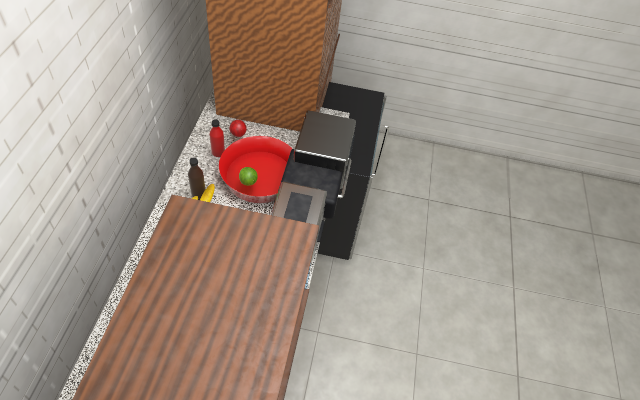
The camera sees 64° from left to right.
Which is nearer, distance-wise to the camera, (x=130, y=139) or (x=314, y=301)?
(x=130, y=139)

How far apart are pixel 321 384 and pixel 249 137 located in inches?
56.23

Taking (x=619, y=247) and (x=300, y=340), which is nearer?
(x=300, y=340)

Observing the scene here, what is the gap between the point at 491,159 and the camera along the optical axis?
411.1cm

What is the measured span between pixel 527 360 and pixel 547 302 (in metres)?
0.457

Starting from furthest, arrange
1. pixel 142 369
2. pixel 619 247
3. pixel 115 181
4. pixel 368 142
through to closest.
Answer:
1. pixel 619 247
2. pixel 368 142
3. pixel 115 181
4. pixel 142 369

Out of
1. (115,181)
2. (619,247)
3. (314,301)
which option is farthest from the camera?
(619,247)

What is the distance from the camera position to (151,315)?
5.201 ft

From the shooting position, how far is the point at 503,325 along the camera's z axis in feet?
10.573

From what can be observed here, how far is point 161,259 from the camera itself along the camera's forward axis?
5.603ft

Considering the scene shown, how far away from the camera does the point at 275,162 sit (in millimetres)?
2675

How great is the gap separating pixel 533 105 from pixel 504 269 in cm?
121.7

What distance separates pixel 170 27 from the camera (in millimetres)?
2946

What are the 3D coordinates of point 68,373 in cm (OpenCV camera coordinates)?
(-125.9, 86.8, 258.2)

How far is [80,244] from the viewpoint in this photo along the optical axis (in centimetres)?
243.1

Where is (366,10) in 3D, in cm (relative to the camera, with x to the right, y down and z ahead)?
(30.7, -125.2, 340.7)

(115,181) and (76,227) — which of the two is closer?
(76,227)

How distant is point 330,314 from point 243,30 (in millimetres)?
1727

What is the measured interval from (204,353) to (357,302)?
1.807 meters

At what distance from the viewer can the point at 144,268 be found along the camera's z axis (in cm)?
168.2

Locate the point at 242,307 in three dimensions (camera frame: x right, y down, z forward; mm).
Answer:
(-245, 339, 1629)

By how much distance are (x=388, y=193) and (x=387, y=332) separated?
1089 mm

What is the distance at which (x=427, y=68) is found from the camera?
3661mm
